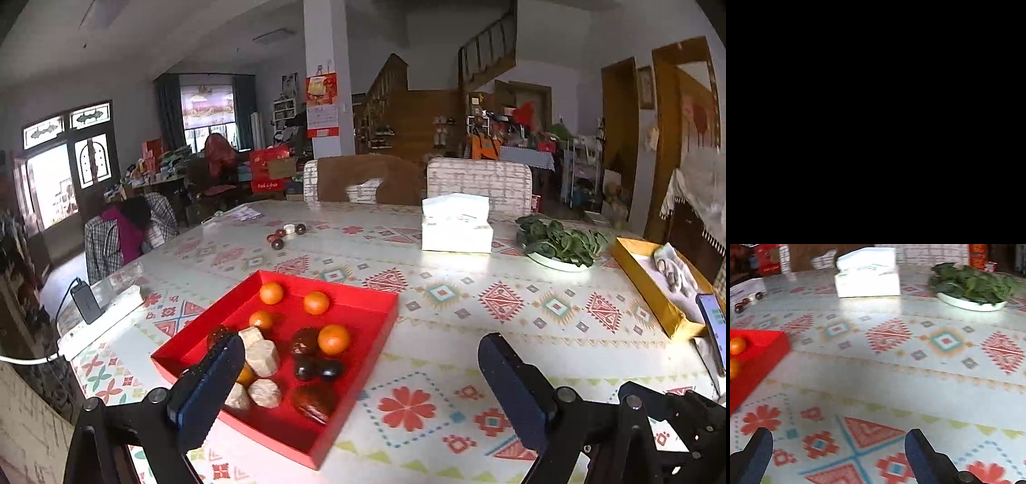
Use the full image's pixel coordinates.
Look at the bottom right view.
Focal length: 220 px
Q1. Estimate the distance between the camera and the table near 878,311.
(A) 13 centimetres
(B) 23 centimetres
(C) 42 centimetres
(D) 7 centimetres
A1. (C) 42 centimetres

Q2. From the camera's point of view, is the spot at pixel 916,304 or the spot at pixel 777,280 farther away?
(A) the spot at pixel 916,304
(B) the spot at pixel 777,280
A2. (B) the spot at pixel 777,280

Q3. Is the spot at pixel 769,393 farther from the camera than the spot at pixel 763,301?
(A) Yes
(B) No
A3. (B) No

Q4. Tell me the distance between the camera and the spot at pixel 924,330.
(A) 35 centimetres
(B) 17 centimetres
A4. (A) 35 centimetres

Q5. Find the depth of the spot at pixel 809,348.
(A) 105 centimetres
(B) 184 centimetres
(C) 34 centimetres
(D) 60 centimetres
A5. (C) 34 centimetres

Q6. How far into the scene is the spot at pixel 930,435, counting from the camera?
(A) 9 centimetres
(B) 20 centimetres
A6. (B) 20 centimetres

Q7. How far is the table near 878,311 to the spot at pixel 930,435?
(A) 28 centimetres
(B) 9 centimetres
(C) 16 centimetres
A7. (A) 28 centimetres

